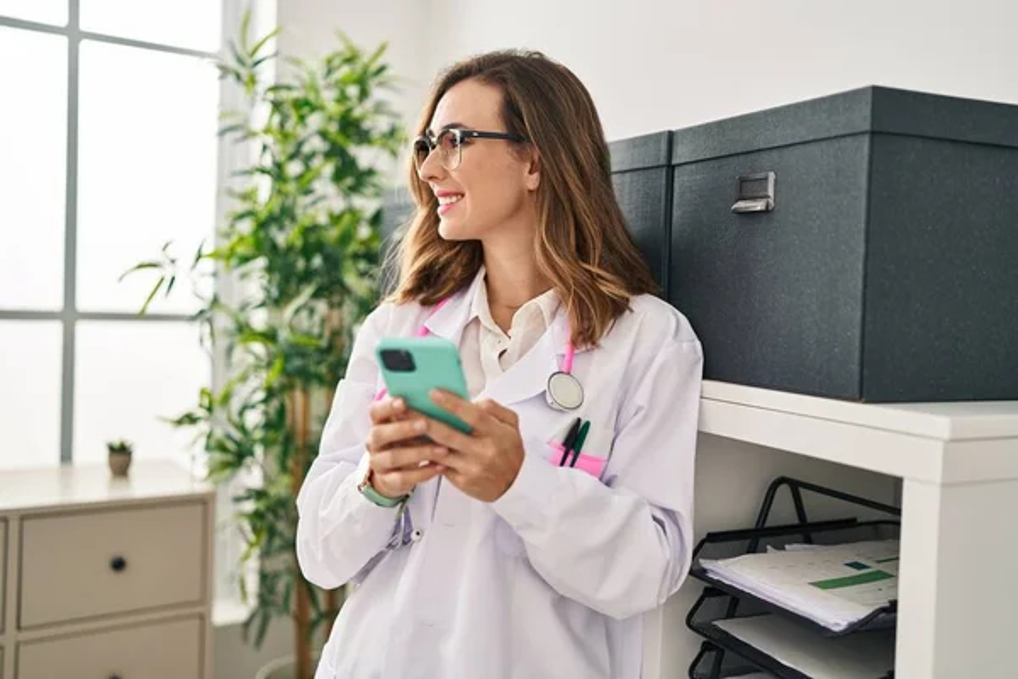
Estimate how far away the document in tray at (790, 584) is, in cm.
110.3
